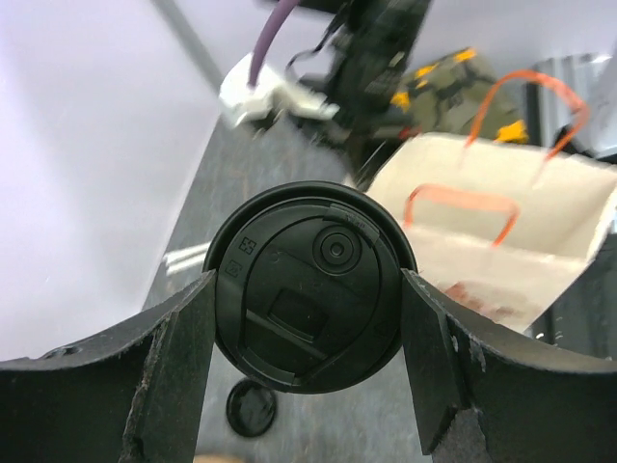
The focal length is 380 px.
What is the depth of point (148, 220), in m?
0.801
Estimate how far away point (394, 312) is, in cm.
14.4
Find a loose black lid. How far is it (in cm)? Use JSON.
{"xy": [251, 407], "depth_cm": 60.4}
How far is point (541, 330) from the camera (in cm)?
53.1
